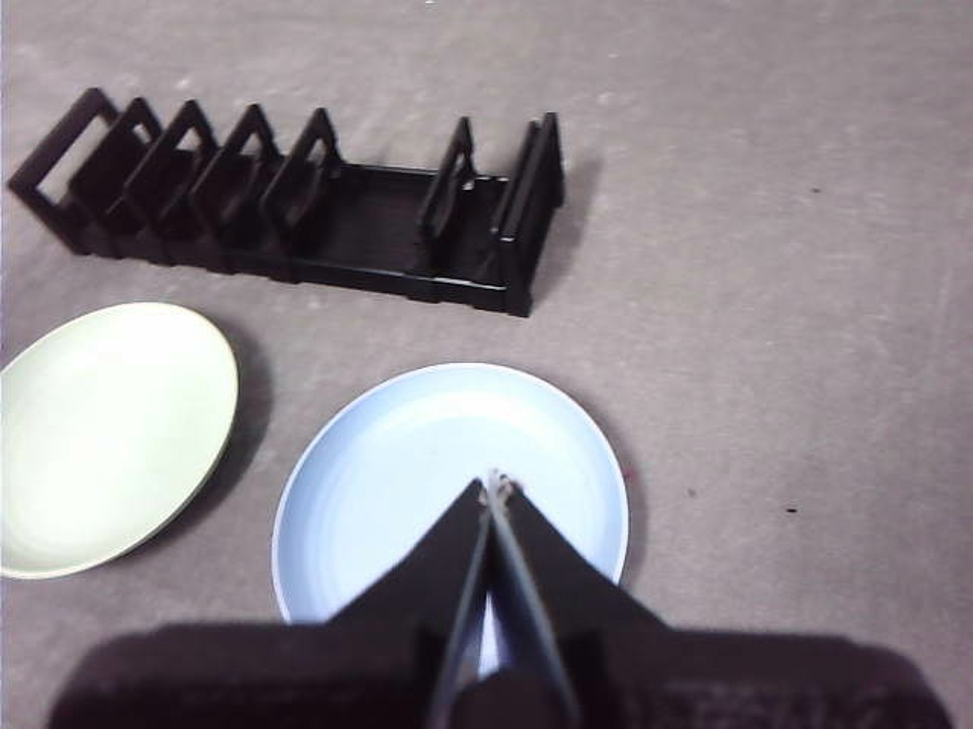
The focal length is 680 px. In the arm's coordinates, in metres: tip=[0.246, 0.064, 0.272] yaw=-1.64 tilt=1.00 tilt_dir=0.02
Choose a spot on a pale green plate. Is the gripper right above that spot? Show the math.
Pale green plate: pixel (105, 435)
Where the gripper would land: (562, 717)
Error right in the picture ≈ -0.307 m
Error up in the picture ≈ 0.177 m
Picture right, in the arm's axes = (cos(yaw), sin(yaw)) = (cos(-1.64), sin(-1.64)) = (-0.069, -0.998)
Picture up, in the arm's axes = (-sin(yaw), cos(yaw)) = (0.998, -0.069)
Move = error right * picture right + error up * picture up = -0.307 * (-0.069, -0.998) + 0.177 * (0.998, -0.069) = (0.198, 0.294) m
Target = tip + move = (0.246, 0.064) + (0.198, 0.294) = (0.444, 0.358) m
Length of the move = sqrt(0.198^2 + 0.294^2) = 0.354 m
Lined up (within 0.02 m)? 0.354 >= 0.02, so no
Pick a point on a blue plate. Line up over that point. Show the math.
Blue plate: pixel (411, 457)
Where the gripper would land: (562, 717)
Error right in the picture ≈ -0.088 m
Error up in the picture ≈ 0.146 m
Picture right, in the arm's axes = (cos(yaw), sin(yaw)) = (cos(-1.64), sin(-1.64)) = (-0.069, -0.998)
Picture up, in the arm's axes = (-sin(yaw), cos(yaw)) = (0.998, -0.069)
Move = error right * picture right + error up * picture up = -0.088 * (-0.069, -0.998) + 0.146 * (0.998, -0.069) = (0.152, 0.078) m
Target = tip + move = (0.246, 0.064) + (0.152, 0.078) = (0.398, 0.142) m
Length of the move = sqrt(0.152^2 + 0.078^2) = 0.171 m
Lined up before the move (within 0.02 m)? 0.171 >= 0.02, so no
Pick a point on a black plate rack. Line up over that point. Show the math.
Black plate rack: pixel (304, 207)
Where the gripper would land: (562, 717)
Error right in the picture ≈ -0.182 m
Error up in the picture ≈ 0.349 m
Picture right, in the arm's axes = (cos(yaw), sin(yaw)) = (cos(-1.64), sin(-1.64)) = (-0.069, -0.998)
Picture up, in the arm's axes = (-sin(yaw), cos(yaw)) = (0.998, -0.069)
Move = error right * picture right + error up * picture up = -0.182 * (-0.069, -0.998) + 0.349 * (0.998, -0.069) = (0.361, 0.158) m
Target = tip + move = (0.246, 0.064) + (0.361, 0.158) = (0.607, 0.222) m
Length of the move = sqrt(0.361^2 + 0.158^2) = 0.394 m
Lined up before the move (within 0.02 m)? 0.394 >= 0.02, so no
